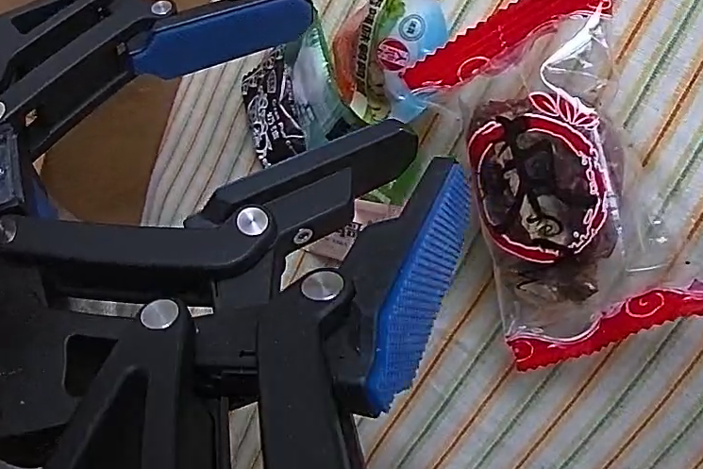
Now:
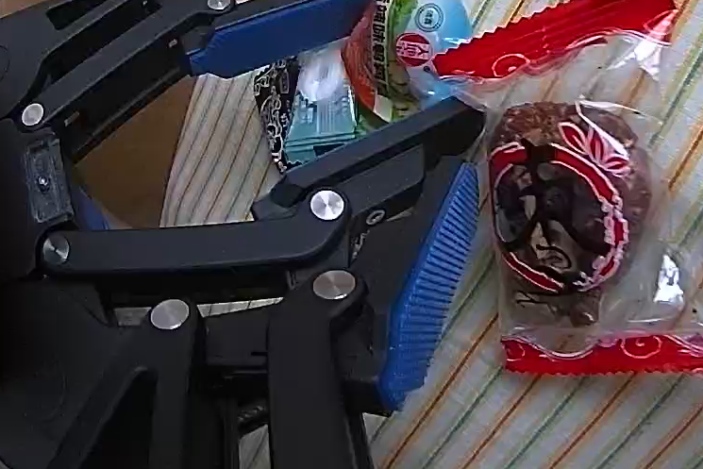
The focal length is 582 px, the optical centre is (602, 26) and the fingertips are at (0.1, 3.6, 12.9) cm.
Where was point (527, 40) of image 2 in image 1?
[488, 40]
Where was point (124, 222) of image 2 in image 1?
[73, 214]
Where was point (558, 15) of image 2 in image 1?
[512, 12]
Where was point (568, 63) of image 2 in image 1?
[526, 57]
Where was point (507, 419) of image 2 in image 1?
[485, 405]
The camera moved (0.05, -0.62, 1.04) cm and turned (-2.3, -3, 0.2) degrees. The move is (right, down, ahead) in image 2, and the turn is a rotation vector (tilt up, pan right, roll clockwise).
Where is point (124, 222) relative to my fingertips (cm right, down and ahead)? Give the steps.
In image 1: (73, 214)
Lens distortion: too large to triangulate
Estimated depth ≈ 16.7 cm
Right of the camera ≈ -19.5 cm
Down from the camera ≈ 8.0 cm
From the fingertips = (right, down, depth) - fingertips = (-19.5, 8.0, 16.7) - (0.1, 3.6, 12.9) = (-19.6, 4.4, 3.8) cm
Would the fingertips close on that exact spot? no
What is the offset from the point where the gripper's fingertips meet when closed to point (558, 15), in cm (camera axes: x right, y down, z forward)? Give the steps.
In image 1: (512, 12)
Lens distortion: small
Corrected for the turn = (512, 12) rotated by (2.3, 3, -0.2) degrees = (543, -11)
Disparity in y = -11 - 15 = -26 px
Pixels from centre = -11 - 26 = -37 px
Depth = (focal length × move down - pixels from centre × move ahead) / disparity = (582 × (-0.62) - (-37) × 1.04) / (-26) = (-360.84 - (-38.48)) / (-26) = -322.36 / (-26) = 12.4 cm
Right of the camera = (x - centre x) × depth / focal length = (558 - 602) × 12.4 / 582 = -0.9 cm
Down from the camera = (y - centre y) × depth / focal length = (15 - 26) × 12.4 / 582 = -0.2 cm
From the fingertips = (right, down, depth) - fingertips = (-0.9, -0.2, 12.4) - (0.1, 3.6, 12.9) = (-1.0, -3.8, -0.5) cm
Would the fingertips close on that exact spot? no
